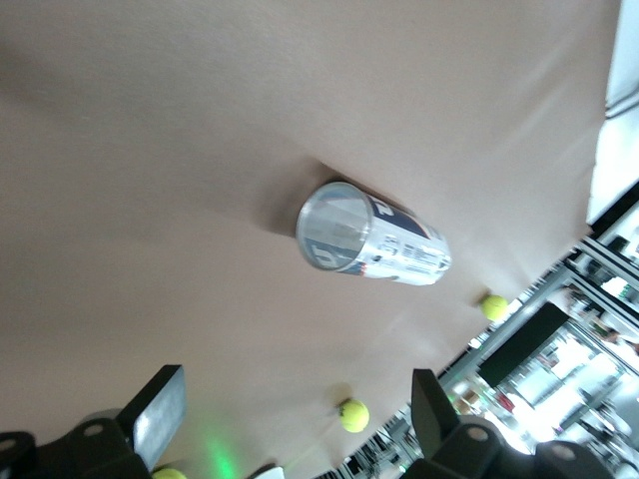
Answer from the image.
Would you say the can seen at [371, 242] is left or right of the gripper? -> right
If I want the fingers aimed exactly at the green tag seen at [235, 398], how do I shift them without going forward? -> no green tag in this image
